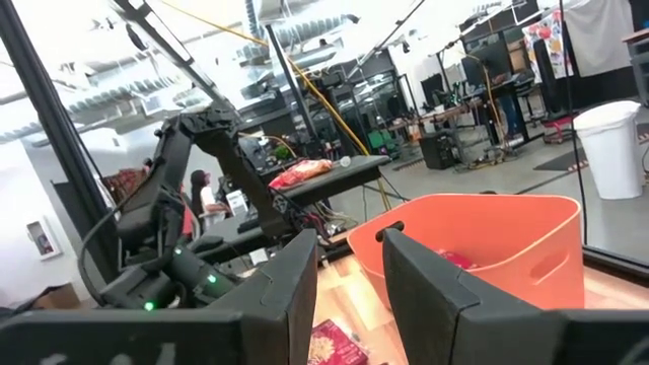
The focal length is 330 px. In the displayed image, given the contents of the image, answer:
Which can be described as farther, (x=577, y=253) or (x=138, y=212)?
(x=138, y=212)

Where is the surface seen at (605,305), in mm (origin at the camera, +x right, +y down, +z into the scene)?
(316, 134, 360)

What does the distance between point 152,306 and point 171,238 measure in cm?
8.5

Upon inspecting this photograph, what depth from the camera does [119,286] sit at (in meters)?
0.37

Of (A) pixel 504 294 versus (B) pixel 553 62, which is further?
(B) pixel 553 62

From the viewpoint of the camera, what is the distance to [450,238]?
54.8 centimetres

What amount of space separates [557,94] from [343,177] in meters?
3.91

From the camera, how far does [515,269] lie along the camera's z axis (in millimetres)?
292

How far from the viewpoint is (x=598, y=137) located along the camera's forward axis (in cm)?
215.8

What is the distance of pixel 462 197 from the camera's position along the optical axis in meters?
0.50

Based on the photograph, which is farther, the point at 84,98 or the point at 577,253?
the point at 84,98

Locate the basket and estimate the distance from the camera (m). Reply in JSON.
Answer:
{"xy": [488, 232], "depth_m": 0.472}

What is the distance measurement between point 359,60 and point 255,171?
4864 millimetres

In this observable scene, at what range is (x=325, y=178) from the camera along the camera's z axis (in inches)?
42.48

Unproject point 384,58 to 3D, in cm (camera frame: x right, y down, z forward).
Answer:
(98.3, -197.4, 509.9)

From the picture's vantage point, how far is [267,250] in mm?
957

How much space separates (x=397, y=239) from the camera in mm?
95
